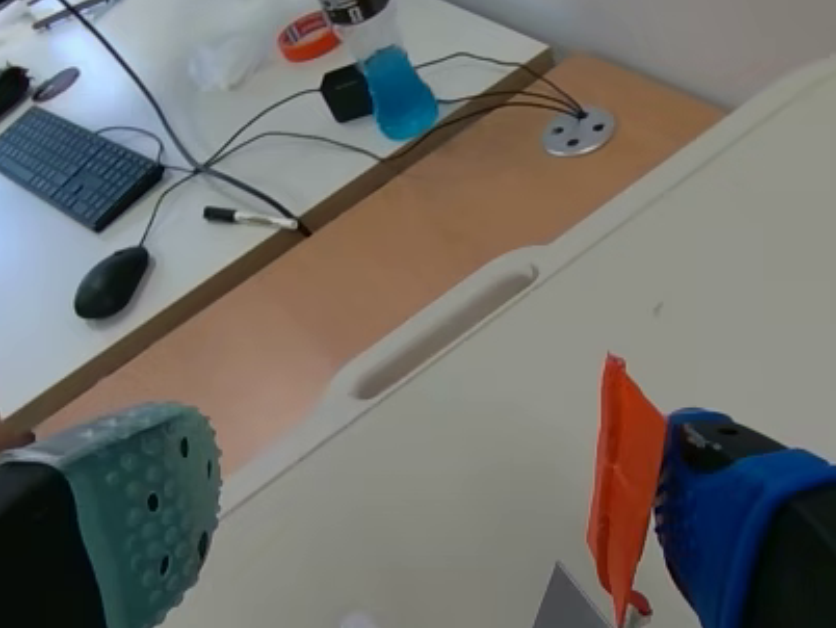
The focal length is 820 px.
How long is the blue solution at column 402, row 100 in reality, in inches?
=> 3.6 in
